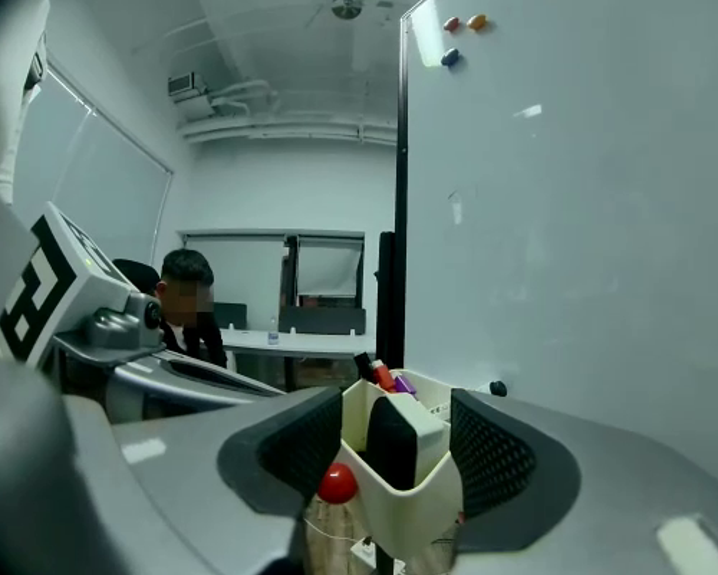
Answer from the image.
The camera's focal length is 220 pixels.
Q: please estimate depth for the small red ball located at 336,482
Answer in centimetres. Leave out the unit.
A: 12.1
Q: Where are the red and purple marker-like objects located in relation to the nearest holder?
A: In the cream-coloured container
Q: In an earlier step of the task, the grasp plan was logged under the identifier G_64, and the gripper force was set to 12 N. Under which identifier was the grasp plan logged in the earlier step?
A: The grasp plan was logged under the identifier G_64.
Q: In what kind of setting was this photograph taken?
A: An indoor office or meeting room
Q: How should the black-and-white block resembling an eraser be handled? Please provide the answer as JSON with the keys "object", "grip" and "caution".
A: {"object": "black-and-white block resembling an eraser", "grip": "Hold it by opposite sides with light, even pressure.", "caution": "Avoid crushing the dark, soft-looking part, and move it slowly so as not to knock neighbouring items."}
